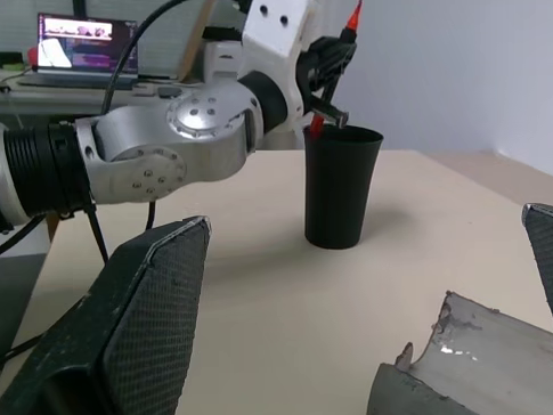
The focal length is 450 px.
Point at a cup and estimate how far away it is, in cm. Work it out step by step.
Position in the image: (342, 184)
Opposite edges: (306, 179), (367, 193)
Size in the image = √((367 - 306)² + (193 - 179)²) = 63 px
Real size ≈ 6.1 cm
Depth = focal length · real size / size in the image = 450 · 6.1 / 63 = 43.6 cm
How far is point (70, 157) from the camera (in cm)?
28.1
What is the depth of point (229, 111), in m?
0.32
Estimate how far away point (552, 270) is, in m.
0.09
